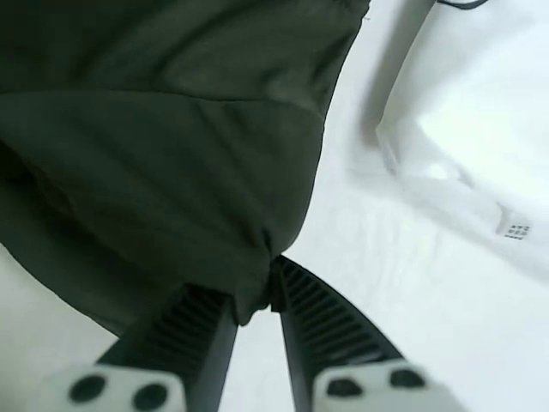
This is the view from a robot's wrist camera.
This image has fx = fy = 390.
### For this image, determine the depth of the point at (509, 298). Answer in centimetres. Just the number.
21.5

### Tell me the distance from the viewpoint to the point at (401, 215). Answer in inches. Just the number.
8.0

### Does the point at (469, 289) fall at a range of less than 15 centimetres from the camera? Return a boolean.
false

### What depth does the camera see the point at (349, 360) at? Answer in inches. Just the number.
3.2

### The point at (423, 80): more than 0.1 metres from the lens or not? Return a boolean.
true

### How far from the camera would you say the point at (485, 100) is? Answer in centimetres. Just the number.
17.3

